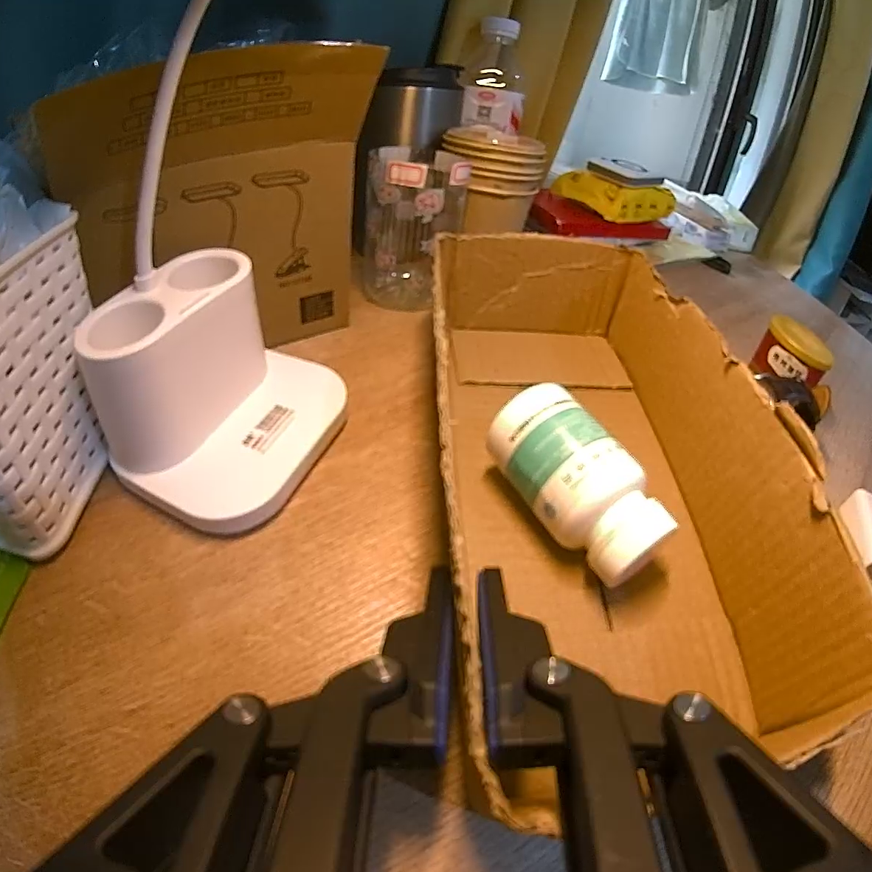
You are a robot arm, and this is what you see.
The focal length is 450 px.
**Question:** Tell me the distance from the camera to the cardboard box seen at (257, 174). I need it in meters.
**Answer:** 0.169

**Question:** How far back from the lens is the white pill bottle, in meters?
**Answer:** 0.158

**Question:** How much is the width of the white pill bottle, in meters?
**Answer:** 0.041

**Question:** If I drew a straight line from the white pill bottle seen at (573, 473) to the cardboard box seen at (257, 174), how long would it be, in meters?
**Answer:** 0.201

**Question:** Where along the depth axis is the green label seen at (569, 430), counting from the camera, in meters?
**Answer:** 0.163

